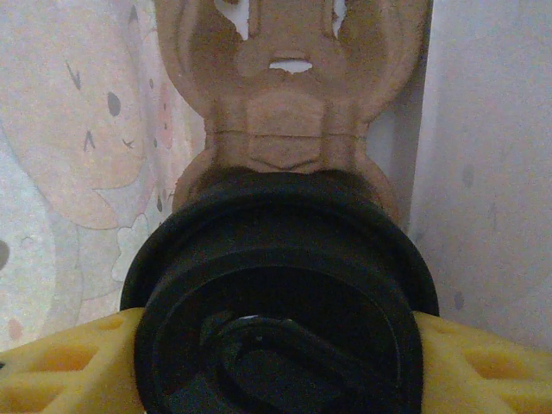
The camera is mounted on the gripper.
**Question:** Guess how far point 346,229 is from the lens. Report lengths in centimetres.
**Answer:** About 8.0 centimetres.

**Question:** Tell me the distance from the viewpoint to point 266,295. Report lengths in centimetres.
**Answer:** About 7.3 centimetres.

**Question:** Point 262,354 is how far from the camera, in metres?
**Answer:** About 0.075 metres.

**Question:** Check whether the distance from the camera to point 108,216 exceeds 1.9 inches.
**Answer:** Yes.

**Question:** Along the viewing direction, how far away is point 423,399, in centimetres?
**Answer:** About 7.9 centimetres.

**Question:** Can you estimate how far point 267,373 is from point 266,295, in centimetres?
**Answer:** About 1.9 centimetres.

